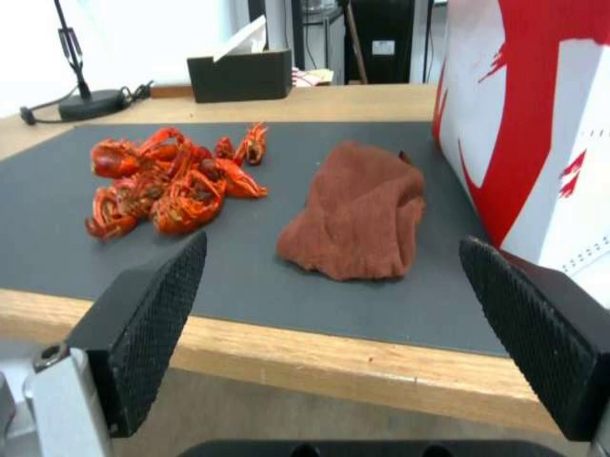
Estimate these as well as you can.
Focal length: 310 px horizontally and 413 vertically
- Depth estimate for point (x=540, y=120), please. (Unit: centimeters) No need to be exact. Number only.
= 21
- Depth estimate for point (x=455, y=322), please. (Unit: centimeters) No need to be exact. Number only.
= 22
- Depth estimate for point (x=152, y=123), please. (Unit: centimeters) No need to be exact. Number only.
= 66
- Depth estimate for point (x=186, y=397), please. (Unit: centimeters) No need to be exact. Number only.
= 111
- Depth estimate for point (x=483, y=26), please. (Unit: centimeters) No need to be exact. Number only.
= 26
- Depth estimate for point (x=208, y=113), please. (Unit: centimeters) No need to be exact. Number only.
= 70
